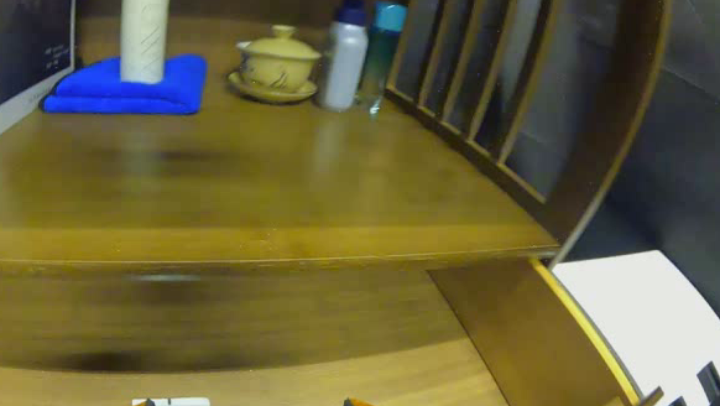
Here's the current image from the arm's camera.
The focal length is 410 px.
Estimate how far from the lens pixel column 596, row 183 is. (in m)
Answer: 0.253 meters.
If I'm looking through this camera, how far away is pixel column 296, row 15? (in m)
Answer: 0.436 meters.
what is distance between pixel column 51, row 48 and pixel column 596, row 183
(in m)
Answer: 0.463 meters.
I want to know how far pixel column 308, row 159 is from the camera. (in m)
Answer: 0.285 meters.
